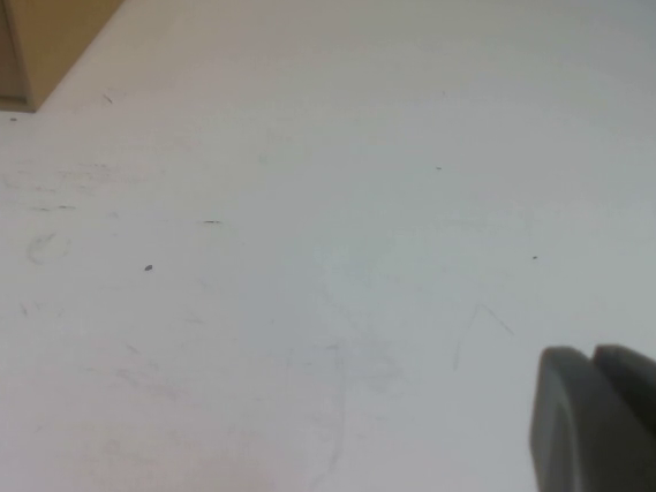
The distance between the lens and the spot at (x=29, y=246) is 14 in.
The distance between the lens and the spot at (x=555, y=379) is 4 in.
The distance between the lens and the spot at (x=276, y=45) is 22 in.
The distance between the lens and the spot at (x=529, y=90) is 20 in.
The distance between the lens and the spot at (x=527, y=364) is 12 in.
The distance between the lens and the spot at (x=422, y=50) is 22 in.
